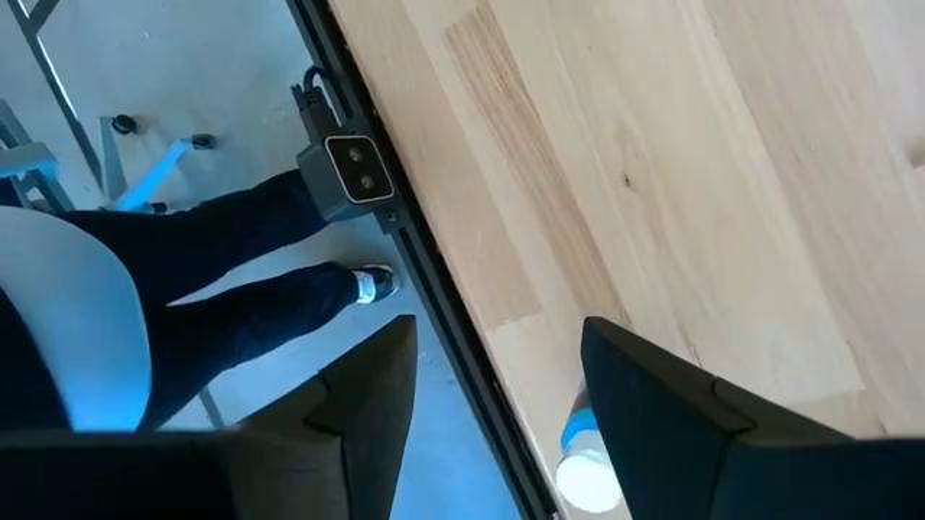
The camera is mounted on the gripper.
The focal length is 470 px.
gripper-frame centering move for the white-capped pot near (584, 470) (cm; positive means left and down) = (-4.2, 9.8)
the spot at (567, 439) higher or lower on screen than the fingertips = lower
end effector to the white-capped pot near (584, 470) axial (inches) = 2.3
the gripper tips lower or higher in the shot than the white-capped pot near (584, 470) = higher
